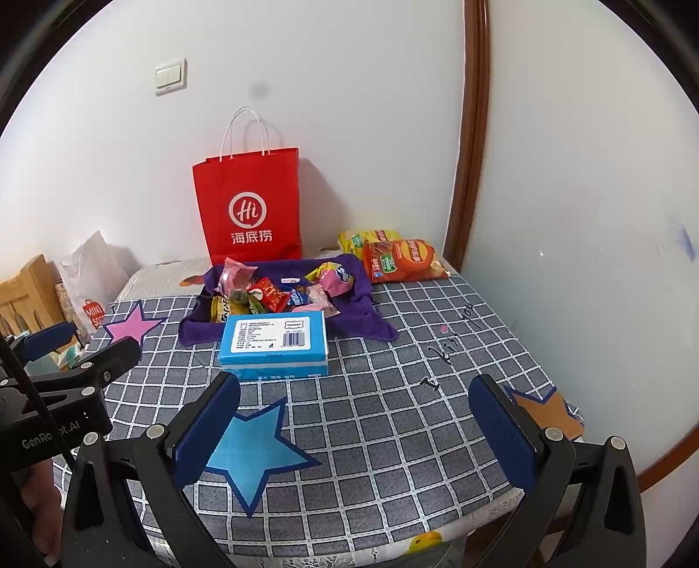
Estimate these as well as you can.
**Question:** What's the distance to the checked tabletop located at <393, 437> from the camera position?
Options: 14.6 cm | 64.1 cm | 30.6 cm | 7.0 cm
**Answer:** 30.6 cm

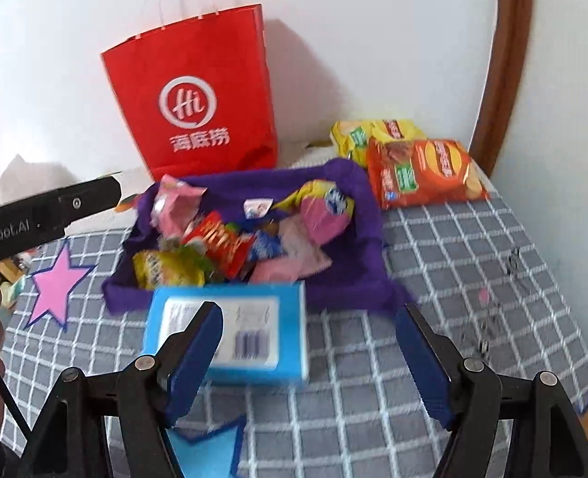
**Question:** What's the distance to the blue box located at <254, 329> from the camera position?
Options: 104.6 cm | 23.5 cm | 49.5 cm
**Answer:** 23.5 cm

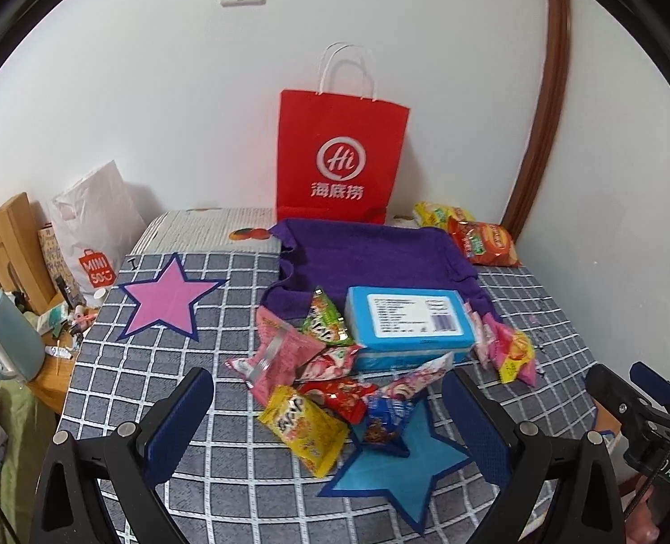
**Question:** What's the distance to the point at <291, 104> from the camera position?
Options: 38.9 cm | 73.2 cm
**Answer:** 38.9 cm

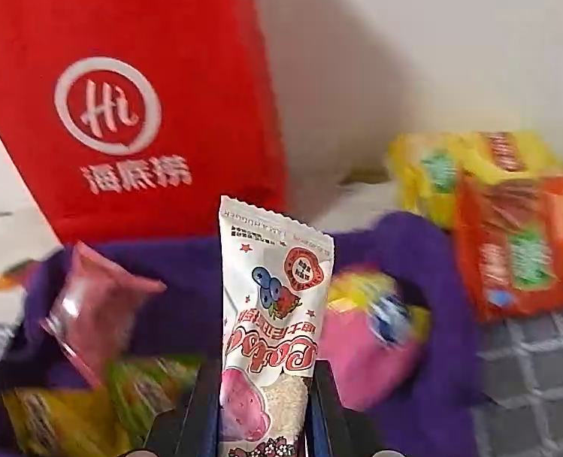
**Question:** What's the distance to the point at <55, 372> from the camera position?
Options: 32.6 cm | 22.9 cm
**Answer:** 32.6 cm

